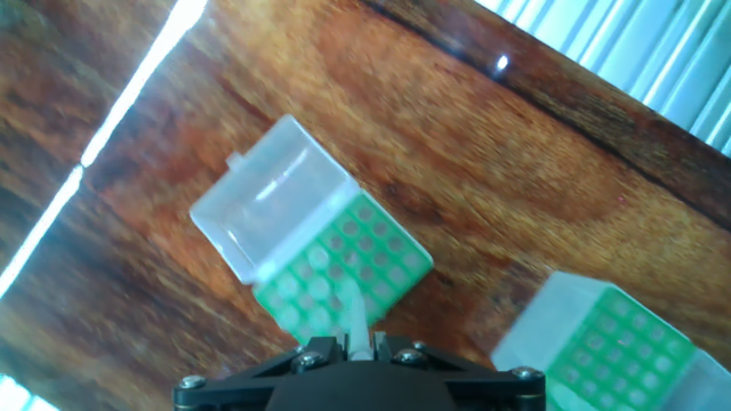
Prompt: Tell me how far into the scene the grey-sided holder at (605, 337) sits, measured from the camera.
Response: The camera is 41.5 cm from the grey-sided holder at (605, 337).

Prompt: Is it more than 100 cm from the camera to the point at (284, 166)? Write 1 for yes and 0 for no.
Response: 0

Prompt: Estimate how far the grey-sided holder at (605, 337) lies from the point at (6, 198) in the physical scene.
Response: 59.8 cm

Prompt: Looking at this photo, what's the depth of the point at (501, 354)?
Response: Around 52.7 cm.

Prompt: Could you estimate how far the point at (626, 387) is from the camera?
Response: About 41.3 cm from the camera.

Prompt: What distance is there between the point at (284, 166) and the point at (85, 79)?
Response: Just about 23.0 cm.

Prompt: What's the z-distance of the point at (6, 198) from the camera?
Response: About 54.6 cm from the camera.

Prompt: What's the camera's distance to the point at (130, 353)?
Response: Roughly 54.6 cm.

